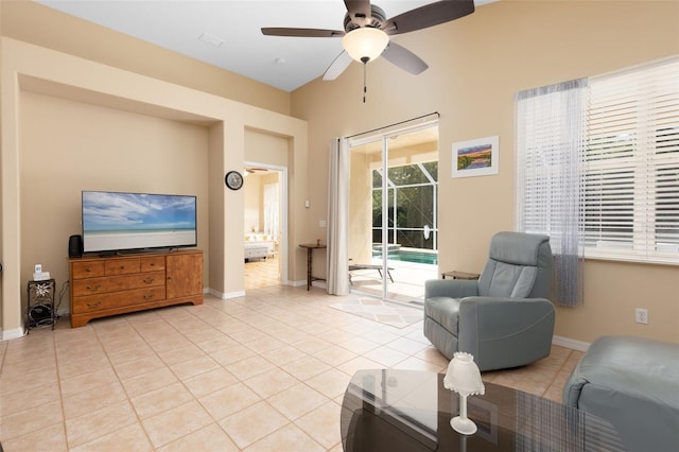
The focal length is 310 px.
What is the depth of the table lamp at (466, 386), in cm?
120.8
